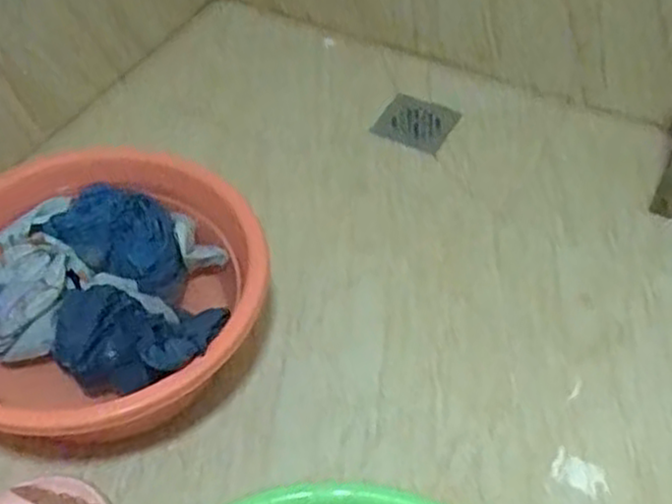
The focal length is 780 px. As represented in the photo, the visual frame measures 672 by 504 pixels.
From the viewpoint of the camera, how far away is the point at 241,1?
4.074 ft

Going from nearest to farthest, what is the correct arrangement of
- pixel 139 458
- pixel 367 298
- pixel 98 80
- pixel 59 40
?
1. pixel 139 458
2. pixel 367 298
3. pixel 59 40
4. pixel 98 80

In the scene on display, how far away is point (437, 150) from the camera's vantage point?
3.349 feet

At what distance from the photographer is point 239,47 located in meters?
1.224

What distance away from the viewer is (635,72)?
3.278 feet

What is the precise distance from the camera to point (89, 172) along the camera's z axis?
0.829 meters

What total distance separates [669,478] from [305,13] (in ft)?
2.785

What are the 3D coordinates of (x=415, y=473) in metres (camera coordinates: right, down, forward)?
(0.076, 0.211, 0.748)

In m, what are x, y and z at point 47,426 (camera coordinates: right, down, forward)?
(-0.240, 0.145, 0.640)

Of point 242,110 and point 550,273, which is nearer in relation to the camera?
point 550,273

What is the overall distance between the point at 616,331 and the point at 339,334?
0.964 feet

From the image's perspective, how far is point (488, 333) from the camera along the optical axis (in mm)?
853

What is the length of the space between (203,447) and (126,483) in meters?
0.079

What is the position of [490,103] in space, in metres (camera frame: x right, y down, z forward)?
(0.211, -0.203, 1.080)

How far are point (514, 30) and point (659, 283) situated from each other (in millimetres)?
405

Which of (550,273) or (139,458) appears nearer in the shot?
(139,458)

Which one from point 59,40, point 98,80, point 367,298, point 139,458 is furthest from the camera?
point 98,80

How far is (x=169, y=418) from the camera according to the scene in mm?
765

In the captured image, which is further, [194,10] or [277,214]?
[194,10]

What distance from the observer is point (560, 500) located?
0.727 m

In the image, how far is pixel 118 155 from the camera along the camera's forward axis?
835 millimetres

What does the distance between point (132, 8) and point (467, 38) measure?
47.2 cm

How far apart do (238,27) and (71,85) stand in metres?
0.293
